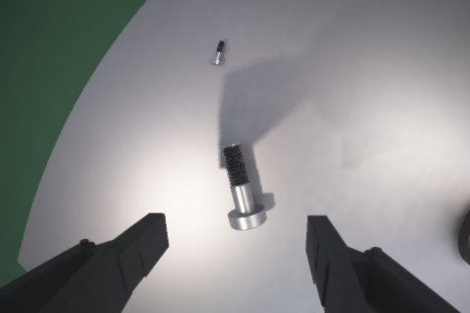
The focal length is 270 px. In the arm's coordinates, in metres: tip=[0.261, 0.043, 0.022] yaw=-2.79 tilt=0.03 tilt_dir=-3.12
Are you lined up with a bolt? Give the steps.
Bolt: pixel (241, 192)
Going straight down, the gripper lands at: (242, 199)
Error right in the image: about -0.001 m
Error up in the image: about 0.006 m
Image right, in the arm's axes = (cos(yaw), sin(yaw)) = (cos(-2.79), sin(-2.79)) = (-0.939, -0.344)
Image up, in the arm's axes = (-sin(yaw), cos(yaw)) = (0.344, -0.939)
Move = error right * image right + error up * image up = -0.001 * (-0.939, -0.344) + 0.006 * (0.344, -0.939) = (0.003, -0.005) m
Target = tip + move = (0.261, 0.043) + (0.003, -0.005) = (0.264, 0.038) m
Length of the move = sqrt(0.003^2 + (-0.005)^2) = 0.006 m
Lined up (within 0.02 m)? 0.006 < 0.02, so yes
